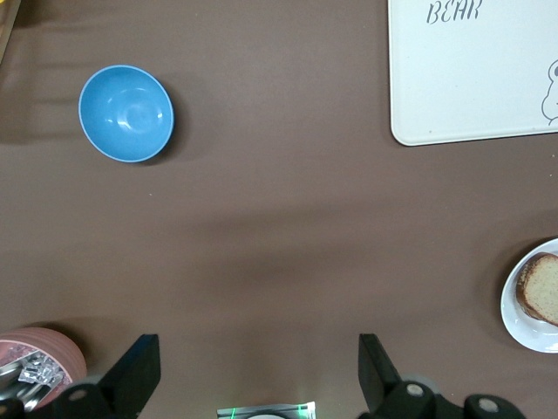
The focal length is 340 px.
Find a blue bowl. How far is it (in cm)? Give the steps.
Pixel: (126, 115)
Endpoints: (93, 145), (158, 81)
Span in pixels = √((158 − 93)² + (145 − 81)²) = 91 px
True span ≈ 13.4 cm
Depth = focal length × true span ÷ span in pixels = 340 × 13.4 ÷ 91 = 50.1 cm
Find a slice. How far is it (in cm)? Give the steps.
Pixel: (537, 283)
Endpoints: (537, 254), (537, 319)
Span in pixels = 319 − 254 = 65 px
True span ≈ 10.7 cm
Depth = focal length × true span ÷ span in pixels = 340 × 10.7 ÷ 65 = 56.0 cm
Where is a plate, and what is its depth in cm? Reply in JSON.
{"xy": [537, 335], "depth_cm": 60.7}
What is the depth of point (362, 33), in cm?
51.0
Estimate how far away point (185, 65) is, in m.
0.52
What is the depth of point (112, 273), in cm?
59.0
